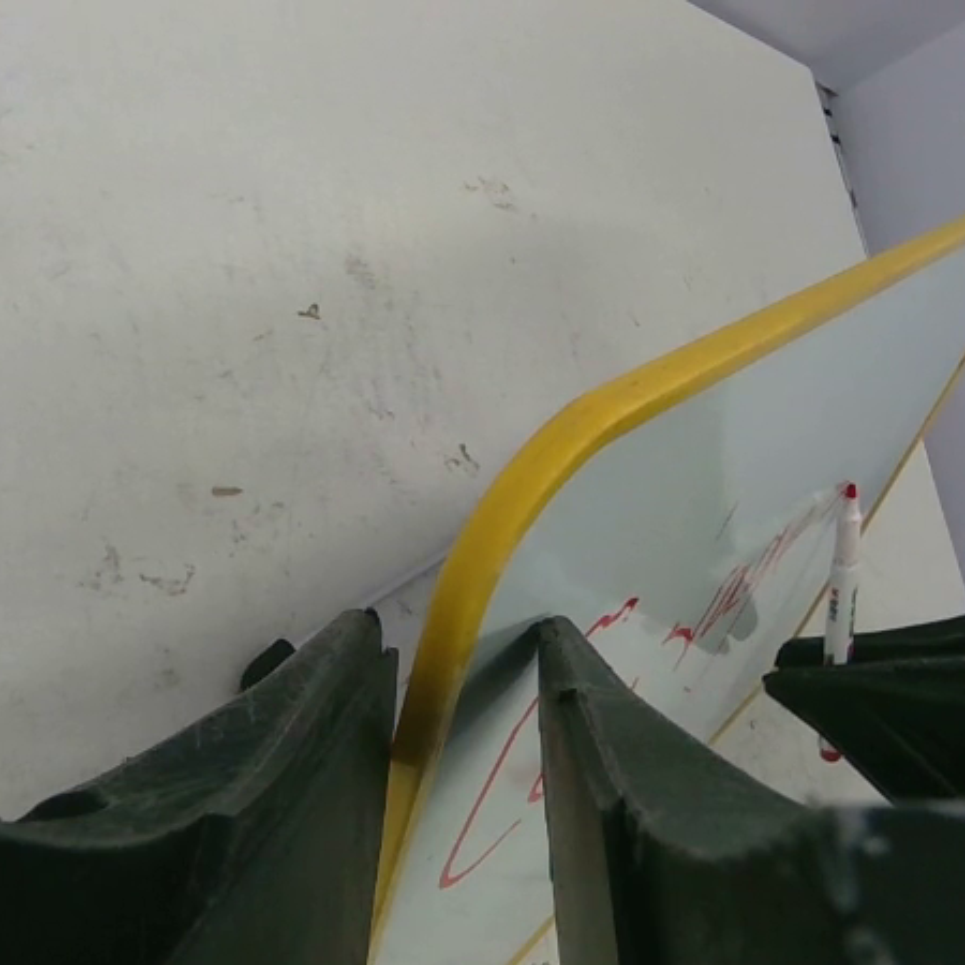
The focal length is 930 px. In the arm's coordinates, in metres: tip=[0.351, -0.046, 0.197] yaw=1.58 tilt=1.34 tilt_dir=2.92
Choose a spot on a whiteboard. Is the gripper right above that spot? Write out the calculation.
Whiteboard: pixel (650, 524)
Going straight down, the gripper lands at: (43, 740)
Gap right in the image ≈ 0.029 m
Gap up in the image ≈ 0.022 m
Image right, in the arm's axes = (cos(yaw), sin(yaw)) = (cos(1.58), sin(1.58)) = (-0.009, 1.000)
Image up, in the arm's axes = (-sin(yaw), cos(yaw)) = (-1.000, -0.009)
Move = gap right × image right + gap up × image up = 0.029 × (-0.009, 1.000) + 0.022 × (-1.000, -0.009) = (-0.022, 0.029) m
Target = tip + move = (0.351, -0.046) + (-0.022, 0.029) = (0.329, -0.017) m
Distance to move = √((-0.022)² + 0.029²) = 0.036 m
Lined up (within 0.02 m)? 0.036 ≥ 0.02, so no
